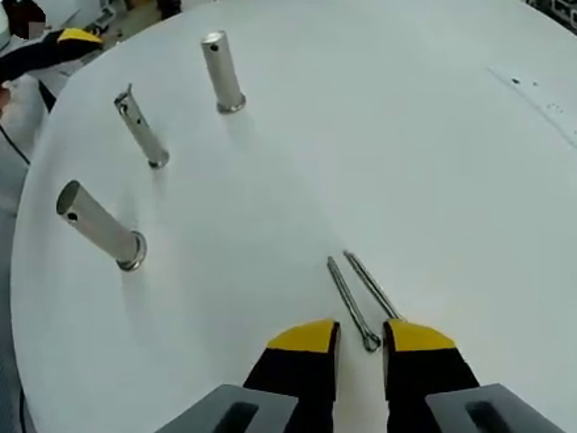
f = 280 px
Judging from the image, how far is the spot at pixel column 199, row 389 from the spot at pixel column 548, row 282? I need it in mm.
About 208 mm.
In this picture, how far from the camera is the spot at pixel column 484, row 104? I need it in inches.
Approximately 7.4 in.
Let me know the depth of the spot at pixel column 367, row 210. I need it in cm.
About 15.4 cm from the camera.
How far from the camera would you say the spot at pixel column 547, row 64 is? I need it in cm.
Estimated at 22.3 cm.
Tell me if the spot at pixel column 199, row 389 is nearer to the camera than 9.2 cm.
Nope.
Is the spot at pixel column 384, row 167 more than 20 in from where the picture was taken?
Nope.
